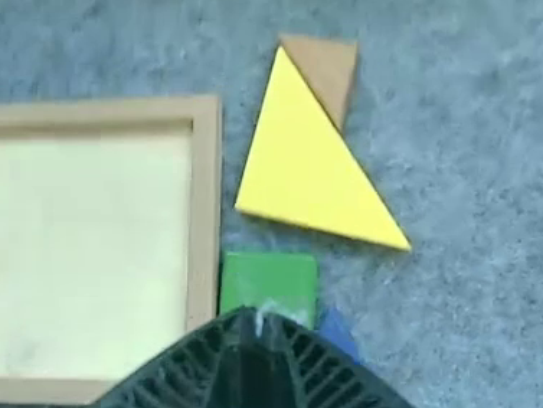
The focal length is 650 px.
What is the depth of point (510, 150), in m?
0.241
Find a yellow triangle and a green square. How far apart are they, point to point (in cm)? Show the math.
Yellow triangle: pixel (303, 180), depth ≈ 24.2 cm
Green square: pixel (271, 281), depth ≈ 23.8 cm
Gap across the image ≈ 3.9 cm
Depth gap = 24.2 - 23.8 = 0.4 cm
Total distance = sqrt(gap across the image^2 + depth gap^2) = sqrt(3.9^2 + 0.4^2) = 3.9 cm
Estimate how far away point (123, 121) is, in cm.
25.8
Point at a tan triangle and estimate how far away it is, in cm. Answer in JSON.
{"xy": [324, 62], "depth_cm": 25.1}
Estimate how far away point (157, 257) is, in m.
0.252
